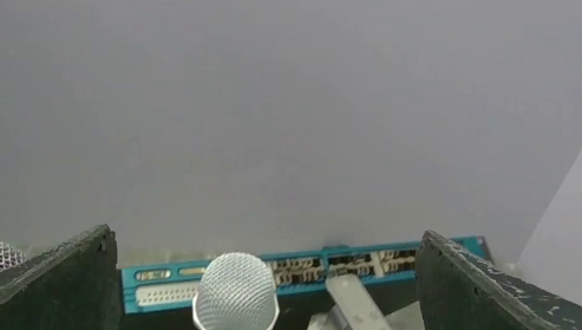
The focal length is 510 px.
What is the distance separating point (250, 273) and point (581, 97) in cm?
93.1

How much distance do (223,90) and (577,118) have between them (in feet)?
2.311

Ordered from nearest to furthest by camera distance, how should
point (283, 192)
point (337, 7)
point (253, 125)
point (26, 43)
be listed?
1. point (26, 43)
2. point (337, 7)
3. point (253, 125)
4. point (283, 192)

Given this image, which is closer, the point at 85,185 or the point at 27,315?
the point at 27,315

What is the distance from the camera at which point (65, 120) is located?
0.767 meters

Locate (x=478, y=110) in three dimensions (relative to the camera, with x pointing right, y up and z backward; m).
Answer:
(0.346, 0.100, -0.943)

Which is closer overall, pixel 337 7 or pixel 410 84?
pixel 337 7

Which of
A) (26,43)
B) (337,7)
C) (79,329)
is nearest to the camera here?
(79,329)

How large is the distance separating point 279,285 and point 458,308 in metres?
0.412

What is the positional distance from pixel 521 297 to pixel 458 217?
1.030m

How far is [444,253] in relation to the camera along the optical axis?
0.404ft

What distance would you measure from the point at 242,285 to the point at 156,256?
26.57 inches

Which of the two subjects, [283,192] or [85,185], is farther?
[283,192]

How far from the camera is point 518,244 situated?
1162 millimetres

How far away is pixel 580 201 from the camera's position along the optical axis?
1.043 meters

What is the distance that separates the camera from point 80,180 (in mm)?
822

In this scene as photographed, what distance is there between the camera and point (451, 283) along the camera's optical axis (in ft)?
0.382

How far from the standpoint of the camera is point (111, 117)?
78.3 centimetres

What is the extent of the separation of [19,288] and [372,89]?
0.809 metres

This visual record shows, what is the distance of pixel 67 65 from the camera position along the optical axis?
0.728 metres

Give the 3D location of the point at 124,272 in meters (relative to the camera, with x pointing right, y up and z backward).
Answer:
(-0.151, -0.097, -0.457)

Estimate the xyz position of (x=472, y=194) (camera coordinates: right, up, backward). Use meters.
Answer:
(0.373, -0.061, -1.047)

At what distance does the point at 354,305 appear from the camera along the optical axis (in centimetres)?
50.9
